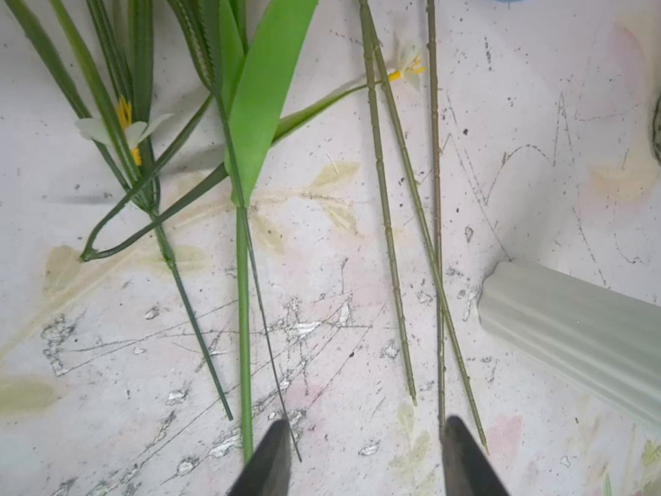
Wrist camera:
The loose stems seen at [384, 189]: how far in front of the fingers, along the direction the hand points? ~0.150 m
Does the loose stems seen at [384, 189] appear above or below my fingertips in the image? above
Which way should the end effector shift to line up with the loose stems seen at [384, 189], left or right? right
